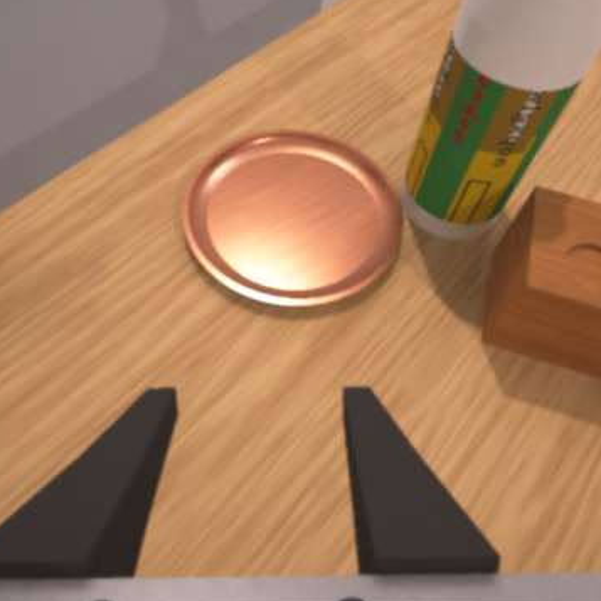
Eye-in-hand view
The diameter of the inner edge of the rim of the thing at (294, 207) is 0.127 m.
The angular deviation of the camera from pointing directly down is 29°.
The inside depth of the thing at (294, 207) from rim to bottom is 0.007 m.
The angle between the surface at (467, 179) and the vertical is 0°.
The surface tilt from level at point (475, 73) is 89°.
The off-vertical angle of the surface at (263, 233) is 90°.
